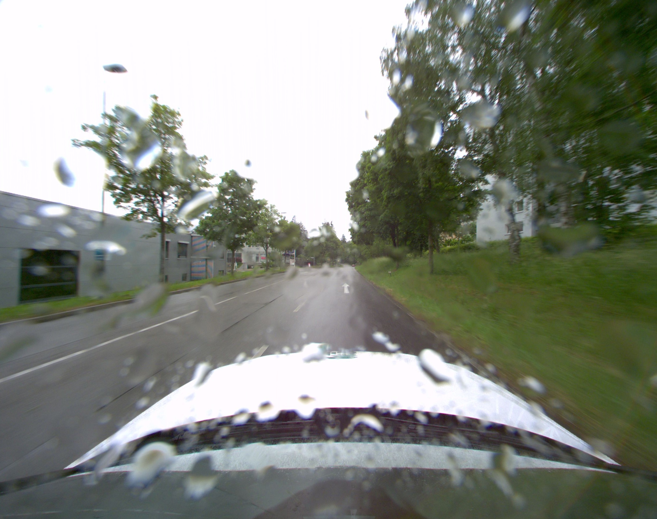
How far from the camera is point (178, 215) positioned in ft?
46.3

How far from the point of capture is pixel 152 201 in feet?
42.1

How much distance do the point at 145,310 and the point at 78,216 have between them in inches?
543

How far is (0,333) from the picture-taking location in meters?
5.36

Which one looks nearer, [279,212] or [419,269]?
[419,269]

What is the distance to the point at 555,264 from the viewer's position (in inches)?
250

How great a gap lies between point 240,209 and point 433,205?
14.1 meters

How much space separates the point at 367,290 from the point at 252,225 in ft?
42.9

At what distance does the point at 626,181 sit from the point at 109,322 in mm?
16348

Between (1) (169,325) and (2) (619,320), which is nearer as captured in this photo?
(2) (619,320)

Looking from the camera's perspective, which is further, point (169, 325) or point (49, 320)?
point (49, 320)

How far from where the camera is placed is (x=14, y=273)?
1250 cm

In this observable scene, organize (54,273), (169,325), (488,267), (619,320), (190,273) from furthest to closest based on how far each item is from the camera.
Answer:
(190,273), (54,273), (488,267), (169,325), (619,320)

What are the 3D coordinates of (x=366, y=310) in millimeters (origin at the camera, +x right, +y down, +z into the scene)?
(1006, 1544, 7330)

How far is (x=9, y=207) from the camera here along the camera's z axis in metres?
12.3

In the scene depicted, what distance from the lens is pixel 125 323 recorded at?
5.97 m

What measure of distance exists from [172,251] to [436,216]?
89.5 feet

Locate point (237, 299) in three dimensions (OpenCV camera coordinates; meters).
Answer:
(-3.73, 1.58, 9.57)

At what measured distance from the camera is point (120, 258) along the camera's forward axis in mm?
18783

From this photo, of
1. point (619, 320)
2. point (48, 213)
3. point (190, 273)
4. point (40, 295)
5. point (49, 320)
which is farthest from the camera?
point (190, 273)

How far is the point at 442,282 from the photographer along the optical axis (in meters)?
11.9

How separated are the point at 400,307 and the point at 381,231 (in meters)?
15.4

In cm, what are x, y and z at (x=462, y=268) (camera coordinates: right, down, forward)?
(604, 49, 1147)
